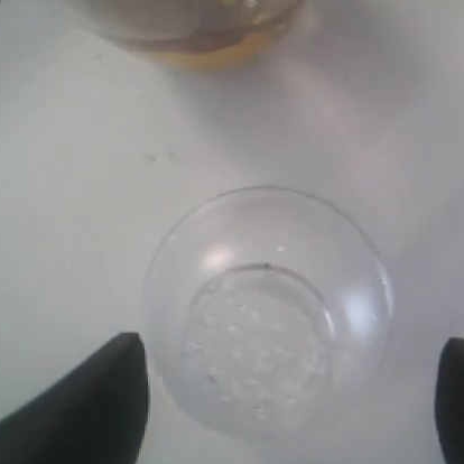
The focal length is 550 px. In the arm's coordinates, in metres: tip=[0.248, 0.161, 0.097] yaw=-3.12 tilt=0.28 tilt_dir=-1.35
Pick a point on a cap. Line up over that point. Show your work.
Cap: pixel (269, 312)
Going straight down, the gripper lands at: (299, 314)
Error right in the picture ≈ -0.012 m
Error up in the picture ≈ 0.000 m
Picture right, in the arm's axes = (cos(yaw), sin(yaw)) = (cos(-3.12), sin(-3.12)) = (-1.000, -0.022)
Picture up, in the arm's axes = (-sin(yaw), cos(yaw)) = (0.022, -1.000)
Move = error right * picture right + error up * picture up = -0.012 * (-1.000, -0.022) + 0.000 * (0.022, -1.000) = (0.012, 0.000) m
Target = tip + move = (0.248, 0.161) + (0.012, 0.000) = (0.260, 0.161) m
Length of the move = sqrt(0.012^2 + 0.000^2) = 0.012 m
Already lined up (within 0.02 m)? 0.012 < 0.02, so yes
